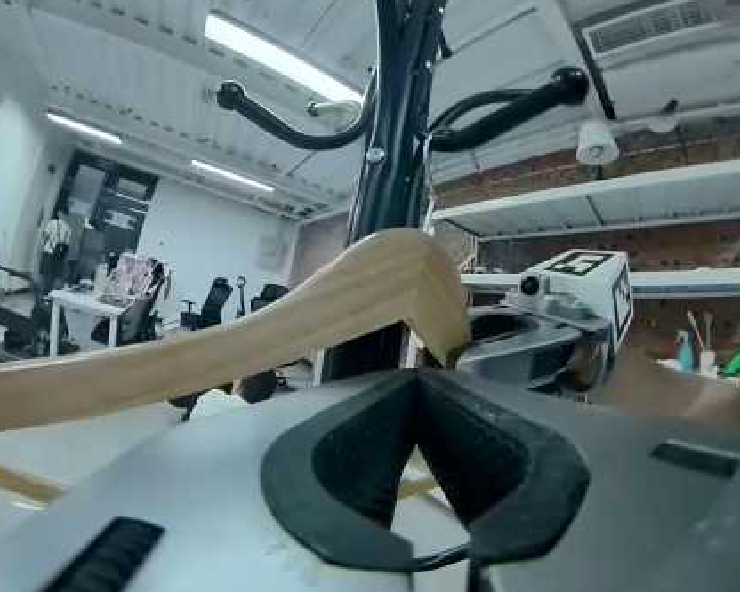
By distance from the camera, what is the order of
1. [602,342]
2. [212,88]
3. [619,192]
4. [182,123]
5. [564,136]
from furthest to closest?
1. [182,123]
2. [212,88]
3. [564,136]
4. [619,192]
5. [602,342]

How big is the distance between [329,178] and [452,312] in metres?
4.165

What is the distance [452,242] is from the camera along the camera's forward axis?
2272mm

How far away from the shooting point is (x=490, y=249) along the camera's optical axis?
200.4cm

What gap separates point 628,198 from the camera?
2.898 feet

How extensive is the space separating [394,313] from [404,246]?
0.105ft

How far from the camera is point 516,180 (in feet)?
6.157

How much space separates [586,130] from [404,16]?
141.7 cm

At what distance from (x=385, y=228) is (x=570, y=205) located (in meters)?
1.475

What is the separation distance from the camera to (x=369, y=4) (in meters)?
1.023

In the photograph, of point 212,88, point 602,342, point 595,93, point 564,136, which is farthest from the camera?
point 212,88

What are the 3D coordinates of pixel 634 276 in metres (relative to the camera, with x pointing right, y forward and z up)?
(1.038, 0.772, 0.030)

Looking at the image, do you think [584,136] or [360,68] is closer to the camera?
[584,136]

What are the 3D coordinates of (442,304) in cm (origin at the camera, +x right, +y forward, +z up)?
(3.8, 13.8, -0.5)

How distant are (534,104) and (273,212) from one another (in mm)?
5623

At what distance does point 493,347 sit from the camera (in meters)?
0.147

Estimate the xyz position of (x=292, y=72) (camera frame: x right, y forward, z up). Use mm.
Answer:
(-533, 1299, 1355)

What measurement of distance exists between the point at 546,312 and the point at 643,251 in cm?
175.2

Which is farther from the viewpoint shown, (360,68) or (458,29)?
(360,68)

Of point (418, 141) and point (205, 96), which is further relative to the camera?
point (205, 96)

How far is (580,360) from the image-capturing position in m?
0.160

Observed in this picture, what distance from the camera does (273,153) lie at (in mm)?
3300

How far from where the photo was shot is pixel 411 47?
15.4 centimetres
